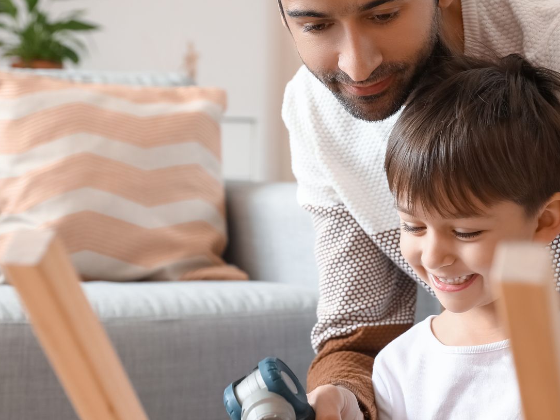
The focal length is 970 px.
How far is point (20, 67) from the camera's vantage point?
306 cm

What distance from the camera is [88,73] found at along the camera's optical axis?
2.18m

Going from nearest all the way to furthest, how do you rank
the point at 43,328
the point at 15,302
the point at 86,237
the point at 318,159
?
1. the point at 43,328
2. the point at 318,159
3. the point at 15,302
4. the point at 86,237

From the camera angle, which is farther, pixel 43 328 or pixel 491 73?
pixel 491 73

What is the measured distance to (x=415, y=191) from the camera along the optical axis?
0.99 m

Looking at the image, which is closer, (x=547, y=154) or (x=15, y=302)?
(x=547, y=154)

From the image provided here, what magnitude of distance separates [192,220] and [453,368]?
3.25 ft

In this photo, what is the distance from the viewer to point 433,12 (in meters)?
1.02

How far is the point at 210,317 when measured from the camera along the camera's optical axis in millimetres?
1560

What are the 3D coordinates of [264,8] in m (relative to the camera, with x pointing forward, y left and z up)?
(4.10, 0.06, 0.84)

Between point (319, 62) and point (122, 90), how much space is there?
1.09 m

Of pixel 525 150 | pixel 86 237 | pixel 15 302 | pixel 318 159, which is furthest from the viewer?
pixel 86 237

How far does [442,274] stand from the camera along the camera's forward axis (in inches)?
39.1

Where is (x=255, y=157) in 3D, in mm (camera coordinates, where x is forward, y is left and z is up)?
(4029, 99, 215)

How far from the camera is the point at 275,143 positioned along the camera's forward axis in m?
4.14

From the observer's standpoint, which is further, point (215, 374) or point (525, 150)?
point (215, 374)

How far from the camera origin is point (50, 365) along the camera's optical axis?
57.8 inches

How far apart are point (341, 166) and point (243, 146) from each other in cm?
282

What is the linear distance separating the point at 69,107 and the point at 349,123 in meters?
0.91

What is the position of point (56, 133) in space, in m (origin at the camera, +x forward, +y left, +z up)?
(1.91, 0.43, 0.15)

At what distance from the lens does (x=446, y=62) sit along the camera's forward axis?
1.05 meters

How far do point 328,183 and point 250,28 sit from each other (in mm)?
2926

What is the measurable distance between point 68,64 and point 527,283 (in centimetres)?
334
